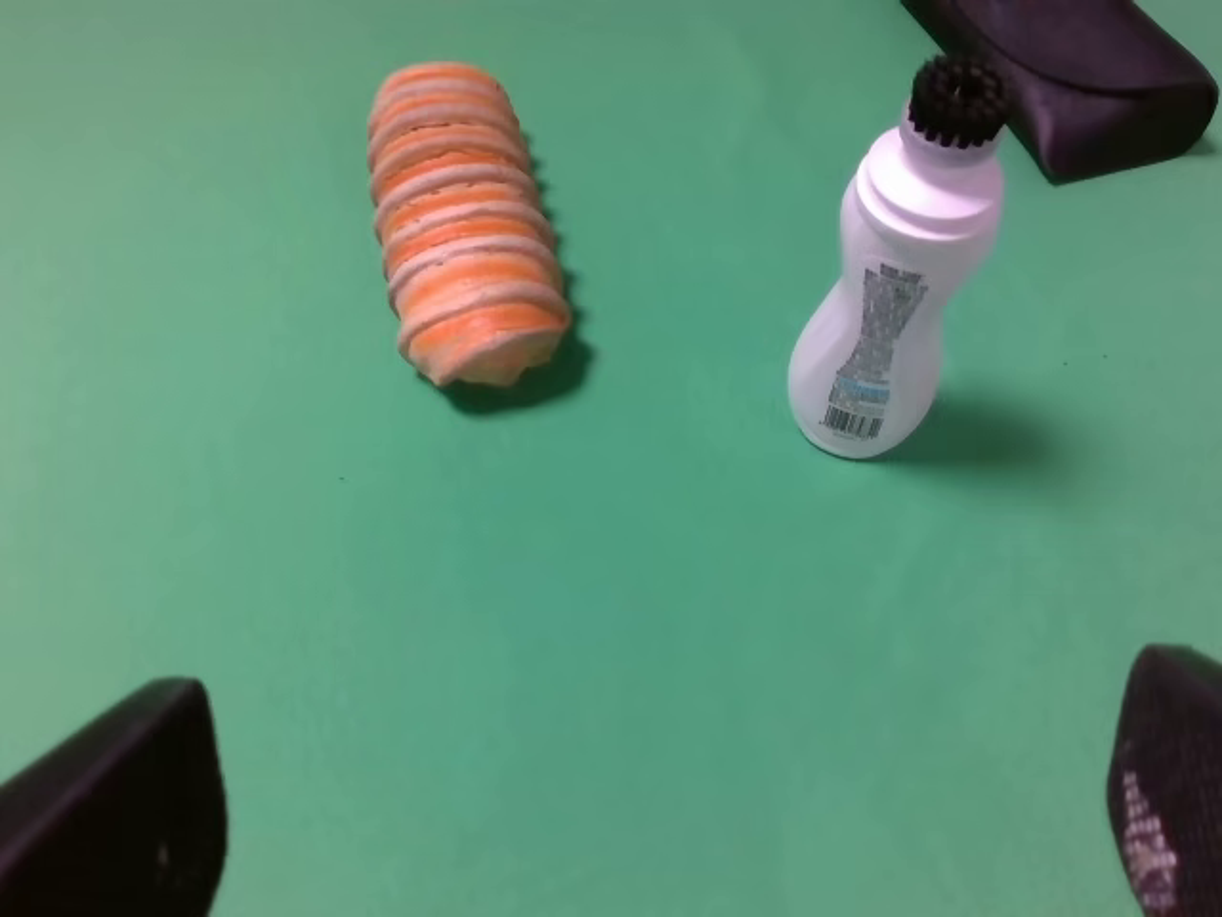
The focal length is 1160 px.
Operator: What width must the gripper clear to close on the bottle, in centimetres? Just the number.
Robot: 3.7
